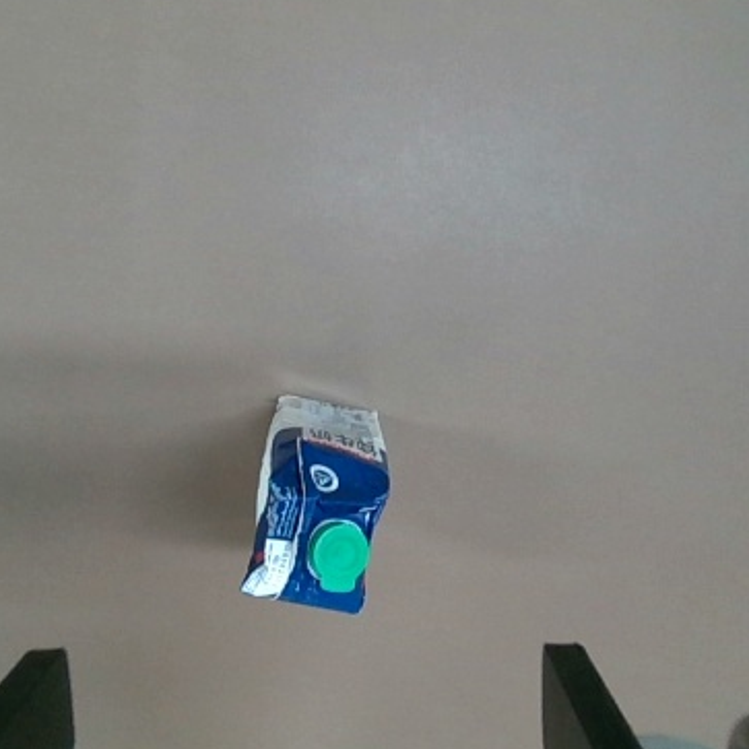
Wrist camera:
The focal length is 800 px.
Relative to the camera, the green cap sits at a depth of 16.3 inches.
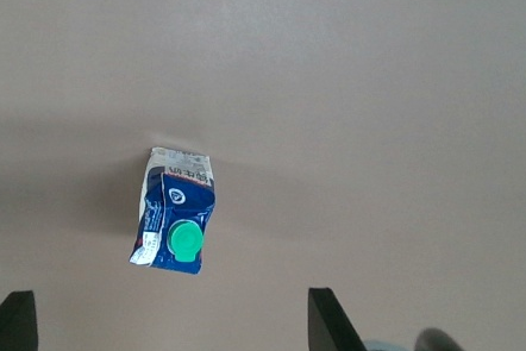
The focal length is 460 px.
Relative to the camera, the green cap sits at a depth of 16.3 inches.
